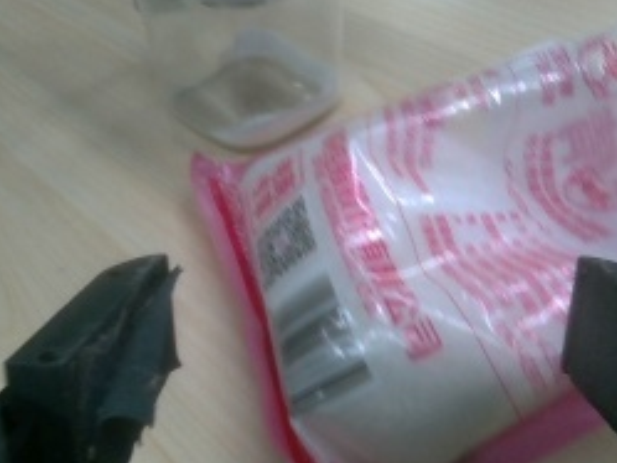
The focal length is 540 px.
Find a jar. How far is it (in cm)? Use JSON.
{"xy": [236, 6], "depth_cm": 18.8}
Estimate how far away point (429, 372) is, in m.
0.117
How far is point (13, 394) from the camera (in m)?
0.064
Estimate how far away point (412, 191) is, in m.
0.145
